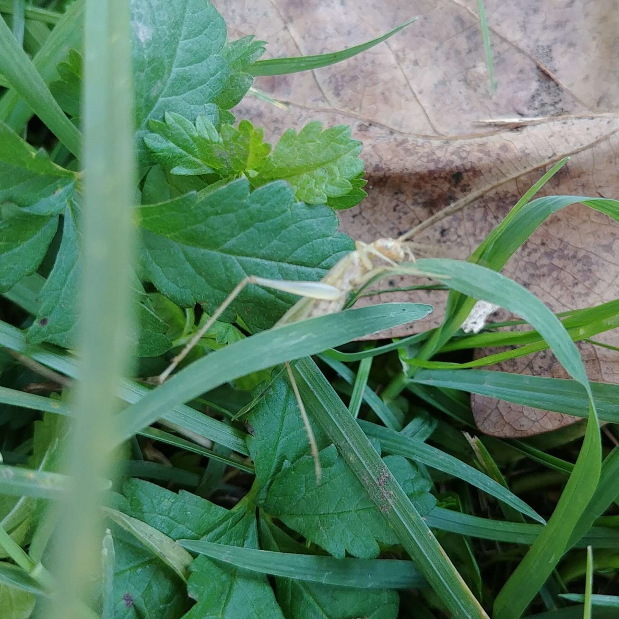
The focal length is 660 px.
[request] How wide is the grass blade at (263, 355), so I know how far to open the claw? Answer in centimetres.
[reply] 0.4cm
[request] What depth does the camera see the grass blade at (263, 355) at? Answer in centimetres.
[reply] 7.6cm
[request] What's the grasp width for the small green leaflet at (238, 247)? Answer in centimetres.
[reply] 2.0cm
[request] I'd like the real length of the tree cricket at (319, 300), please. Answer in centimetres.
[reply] 3.7cm
